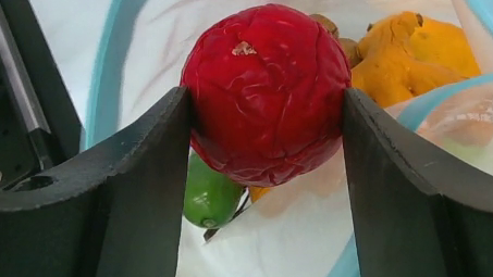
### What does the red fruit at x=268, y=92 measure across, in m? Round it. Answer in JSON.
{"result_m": 0.05}

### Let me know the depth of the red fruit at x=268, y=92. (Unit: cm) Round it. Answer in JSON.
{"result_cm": 13}

